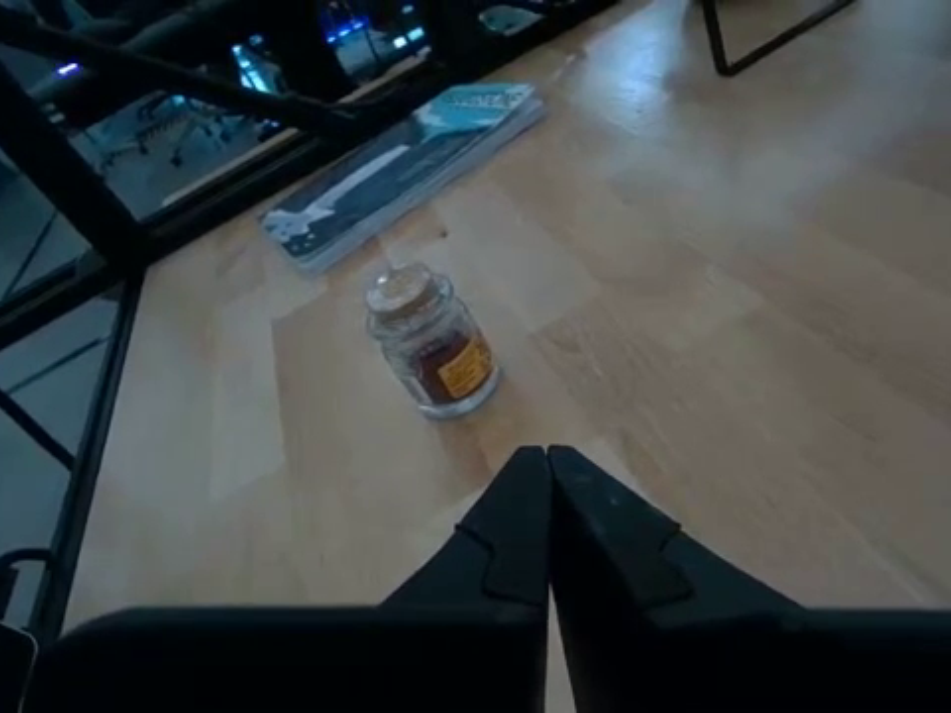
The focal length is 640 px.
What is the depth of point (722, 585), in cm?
6.0
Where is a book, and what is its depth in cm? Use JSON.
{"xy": [345, 206], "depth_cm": 47.2}
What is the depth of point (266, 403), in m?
0.35
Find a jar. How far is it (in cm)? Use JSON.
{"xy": [421, 319], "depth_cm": 25.3}
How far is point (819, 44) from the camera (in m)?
0.39
